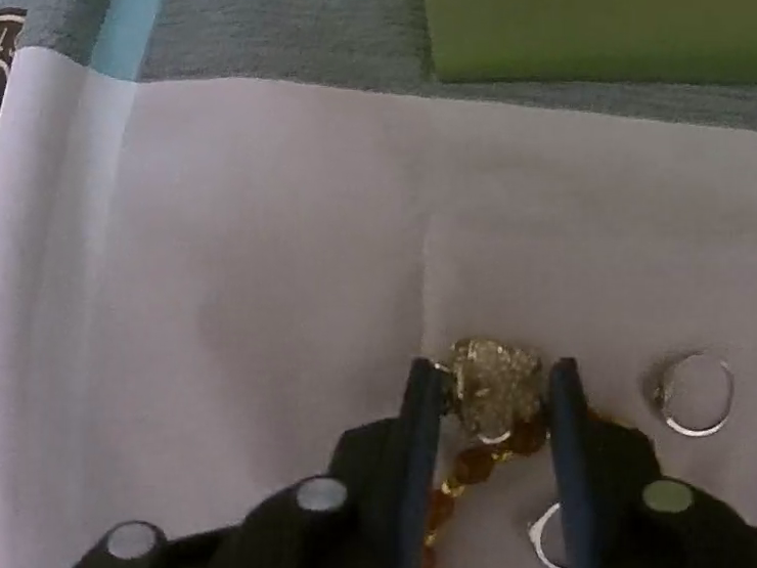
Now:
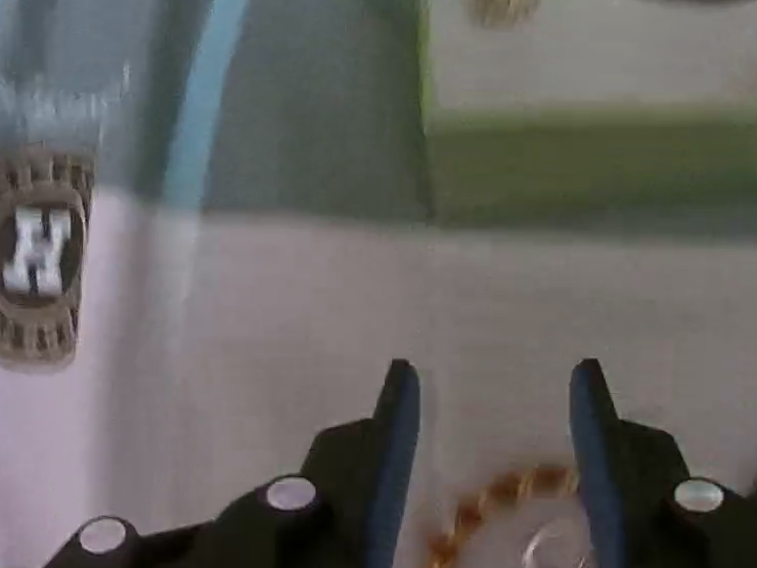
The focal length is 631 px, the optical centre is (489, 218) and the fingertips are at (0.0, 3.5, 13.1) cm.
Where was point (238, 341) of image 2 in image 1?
[175, 225]
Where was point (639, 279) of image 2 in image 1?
[691, 170]
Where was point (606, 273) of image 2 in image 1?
[649, 160]
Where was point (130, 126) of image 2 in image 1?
out of view
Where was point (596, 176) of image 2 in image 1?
[648, 19]
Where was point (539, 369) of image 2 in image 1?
[558, 282]
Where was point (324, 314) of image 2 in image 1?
[286, 195]
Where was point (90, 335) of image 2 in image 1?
[0, 217]
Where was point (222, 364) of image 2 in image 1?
[154, 252]
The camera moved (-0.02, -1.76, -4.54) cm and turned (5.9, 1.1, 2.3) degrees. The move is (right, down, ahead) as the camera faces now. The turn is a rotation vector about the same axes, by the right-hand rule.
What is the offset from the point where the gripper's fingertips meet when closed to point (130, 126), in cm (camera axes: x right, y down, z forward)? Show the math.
In image 1: out of view, so can't triangulate
Estimated depth ≈ 18.3 cm
Right of the camera ≈ -11.9 cm
Down from the camera ≈ -3.0 cm
From the fingertips = (right, down, depth) - fingertips = (-11.9, -3.0, 18.3) - (0.0, 3.5, 13.1) = (-11.9, -6.5, 5.2) cm
Is that point where the fingertips would close? no
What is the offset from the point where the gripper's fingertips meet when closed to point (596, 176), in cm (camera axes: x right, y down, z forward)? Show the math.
In image 1: (648, 19)
Lens distortion: too large to triangulate
Estimated depth ≈ 16.7 cm
Right of the camera = (x - centre x) · depth / focal length = (596 - 489) · 16.7 / 631 = 2.8 cm
Down from the camera = (y - centre y) · depth / focal length = (176 - 218) · 16.7 / 631 = -1.1 cm
From the fingertips = (right, down, depth) - fingertips = (2.8, -1.1, 16.7) - (0.0, 3.5, 13.1) = (2.8, -4.6, 3.6) cm
Is that point where the fingertips would close? no
